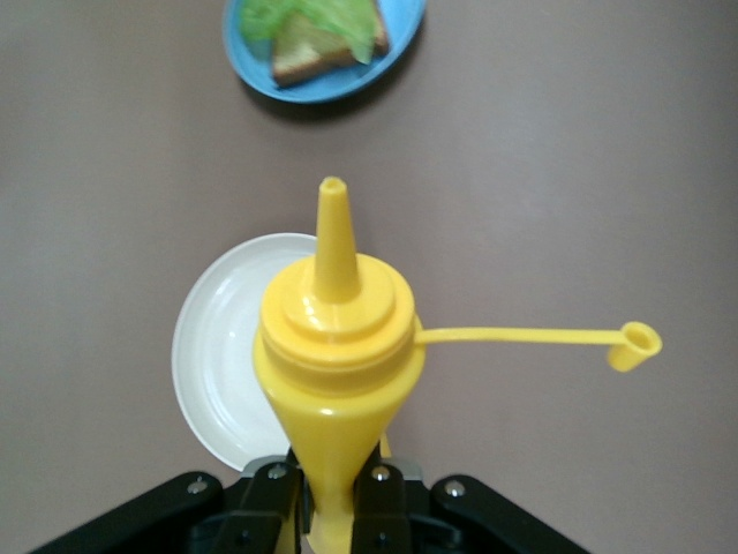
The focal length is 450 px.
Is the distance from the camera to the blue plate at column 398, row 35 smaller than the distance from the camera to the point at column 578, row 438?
No.

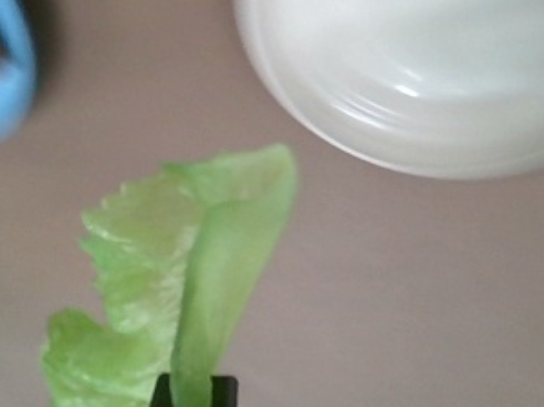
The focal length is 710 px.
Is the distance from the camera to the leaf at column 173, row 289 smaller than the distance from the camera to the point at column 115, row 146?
Yes.

